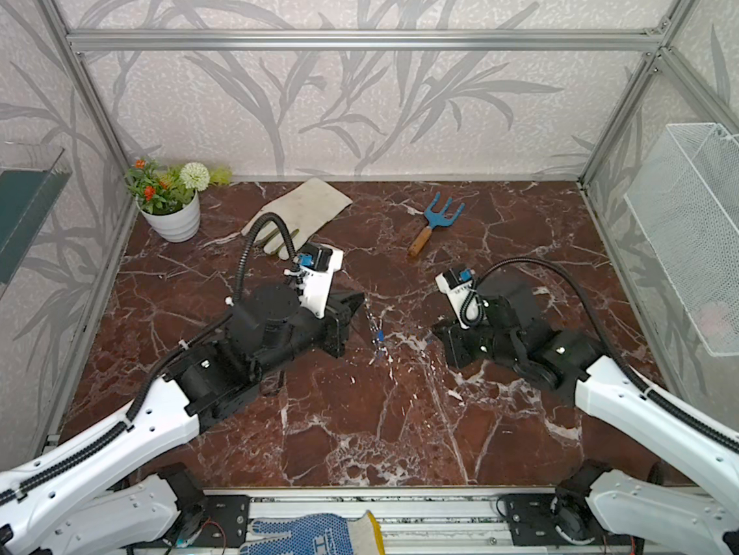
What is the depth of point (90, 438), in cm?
45.9
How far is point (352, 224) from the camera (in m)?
1.16
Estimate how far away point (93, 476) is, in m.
0.44
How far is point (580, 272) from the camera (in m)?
1.07
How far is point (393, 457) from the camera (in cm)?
81.5
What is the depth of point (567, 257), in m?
1.09
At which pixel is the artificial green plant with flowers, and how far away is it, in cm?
(154, 194), 99.5 cm
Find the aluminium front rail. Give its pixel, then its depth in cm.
(444, 552), 73.1 cm
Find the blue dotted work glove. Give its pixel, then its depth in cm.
(334, 552), 72.1 cm
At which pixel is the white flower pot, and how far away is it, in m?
(182, 224), 1.059 m
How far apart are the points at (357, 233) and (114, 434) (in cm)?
74.9
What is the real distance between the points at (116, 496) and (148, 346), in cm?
39.6
